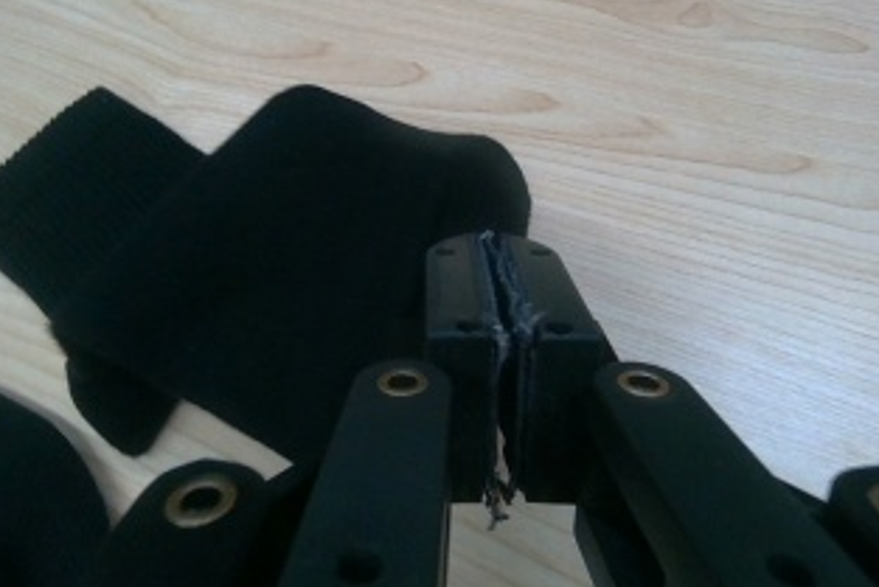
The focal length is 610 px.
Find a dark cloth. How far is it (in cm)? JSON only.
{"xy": [251, 296], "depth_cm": 18.1}
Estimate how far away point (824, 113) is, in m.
0.203
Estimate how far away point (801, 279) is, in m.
0.176
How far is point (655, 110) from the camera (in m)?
0.210
